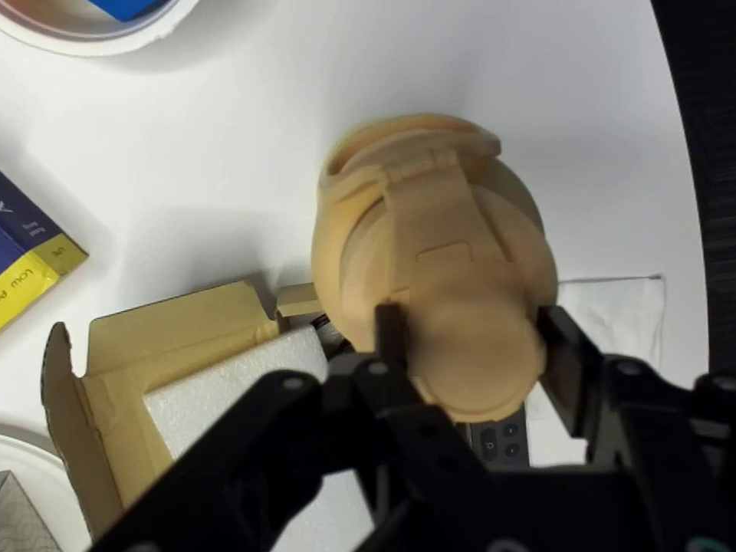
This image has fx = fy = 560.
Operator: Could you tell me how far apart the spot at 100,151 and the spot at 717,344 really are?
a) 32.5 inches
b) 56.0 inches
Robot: b)
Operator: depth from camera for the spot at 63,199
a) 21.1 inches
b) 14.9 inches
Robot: b)
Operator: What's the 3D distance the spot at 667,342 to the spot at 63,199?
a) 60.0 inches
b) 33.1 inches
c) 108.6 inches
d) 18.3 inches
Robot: d)
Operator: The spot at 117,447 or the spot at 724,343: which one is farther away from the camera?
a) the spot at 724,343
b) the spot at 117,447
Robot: a)
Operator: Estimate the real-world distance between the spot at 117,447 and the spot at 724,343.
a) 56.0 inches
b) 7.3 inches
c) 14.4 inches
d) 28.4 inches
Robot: a)
